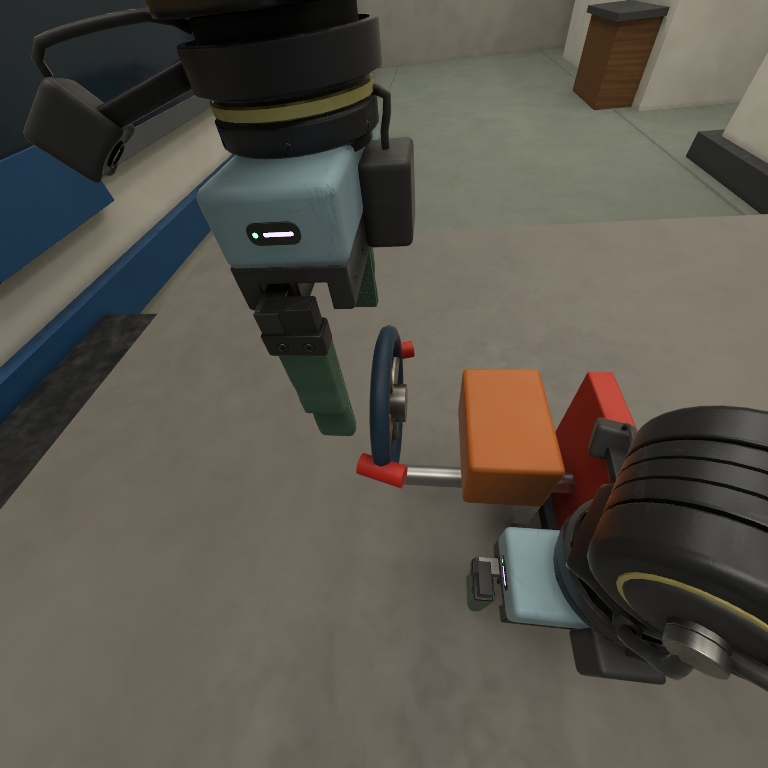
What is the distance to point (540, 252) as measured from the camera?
708mm

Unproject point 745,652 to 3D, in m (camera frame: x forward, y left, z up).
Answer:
(0.097, -0.103, -0.076)

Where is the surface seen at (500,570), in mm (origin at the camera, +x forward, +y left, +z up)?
(223, -76, -122)

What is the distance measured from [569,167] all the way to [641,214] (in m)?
0.97

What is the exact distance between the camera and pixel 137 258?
1.40 metres

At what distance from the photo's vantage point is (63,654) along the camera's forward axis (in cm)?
33.9

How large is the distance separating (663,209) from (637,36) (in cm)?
265.2

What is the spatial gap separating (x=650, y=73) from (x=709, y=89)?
0.66 meters

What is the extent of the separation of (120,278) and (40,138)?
5.044 ft

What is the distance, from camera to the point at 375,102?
12.9cm

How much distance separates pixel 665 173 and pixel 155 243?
145.02 inches

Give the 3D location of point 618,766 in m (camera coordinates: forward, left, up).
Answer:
(0.258, -0.178, -0.290)

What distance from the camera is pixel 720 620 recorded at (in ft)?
0.31

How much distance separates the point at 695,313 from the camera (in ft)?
1.82

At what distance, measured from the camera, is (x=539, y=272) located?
0.67 meters

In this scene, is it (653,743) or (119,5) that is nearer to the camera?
(653,743)

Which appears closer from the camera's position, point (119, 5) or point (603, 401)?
point (603, 401)

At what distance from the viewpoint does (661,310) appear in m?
0.56

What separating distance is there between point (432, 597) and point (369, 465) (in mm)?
216

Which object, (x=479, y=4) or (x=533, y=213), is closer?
(x=533, y=213)

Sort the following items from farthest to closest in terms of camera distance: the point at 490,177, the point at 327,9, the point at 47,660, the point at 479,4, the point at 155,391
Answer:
the point at 479,4 → the point at 490,177 → the point at 155,391 → the point at 47,660 → the point at 327,9

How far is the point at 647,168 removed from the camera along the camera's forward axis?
2.86 meters

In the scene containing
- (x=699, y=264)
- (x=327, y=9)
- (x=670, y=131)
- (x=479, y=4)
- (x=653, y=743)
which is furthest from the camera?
(x=479, y=4)
